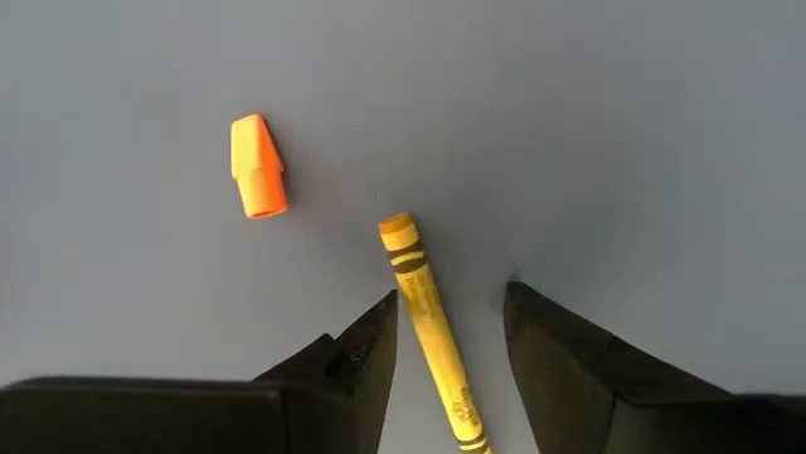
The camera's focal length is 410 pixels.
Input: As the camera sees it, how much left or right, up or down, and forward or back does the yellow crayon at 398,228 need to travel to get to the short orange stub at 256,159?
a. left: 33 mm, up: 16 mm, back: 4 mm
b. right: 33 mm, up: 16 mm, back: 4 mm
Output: a
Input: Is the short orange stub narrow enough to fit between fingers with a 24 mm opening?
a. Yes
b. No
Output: a
